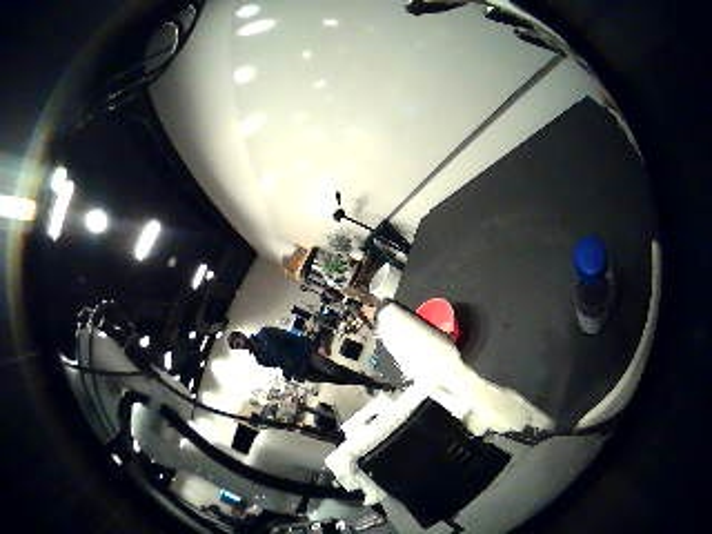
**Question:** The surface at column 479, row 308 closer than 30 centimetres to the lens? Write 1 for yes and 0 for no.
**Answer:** 0

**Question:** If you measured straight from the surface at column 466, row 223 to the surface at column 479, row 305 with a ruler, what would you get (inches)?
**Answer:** About 14.2 inches.

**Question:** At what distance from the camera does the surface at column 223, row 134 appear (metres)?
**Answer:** 1.031 metres or so.

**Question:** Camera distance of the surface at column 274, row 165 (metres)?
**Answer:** Roughly 1.222 metres from the viewpoint.

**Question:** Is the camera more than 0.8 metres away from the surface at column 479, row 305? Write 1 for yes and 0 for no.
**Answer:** 0

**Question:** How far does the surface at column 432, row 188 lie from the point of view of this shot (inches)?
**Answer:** It's about 33.8 inches away.

